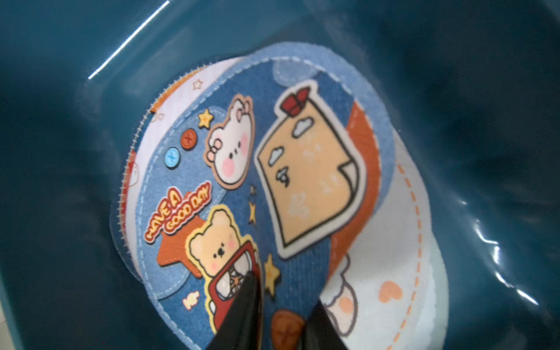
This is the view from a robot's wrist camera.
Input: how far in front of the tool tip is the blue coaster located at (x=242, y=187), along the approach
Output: 3.4cm
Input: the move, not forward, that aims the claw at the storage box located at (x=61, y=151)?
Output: Left 16.2cm, up 3.6cm
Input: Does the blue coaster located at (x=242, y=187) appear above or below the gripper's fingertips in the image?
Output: Above
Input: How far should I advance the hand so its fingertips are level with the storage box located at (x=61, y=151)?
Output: 7.4cm
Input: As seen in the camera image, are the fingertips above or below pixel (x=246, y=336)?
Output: Above
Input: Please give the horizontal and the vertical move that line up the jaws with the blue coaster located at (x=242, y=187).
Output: Left 2.0cm, up 3.1cm
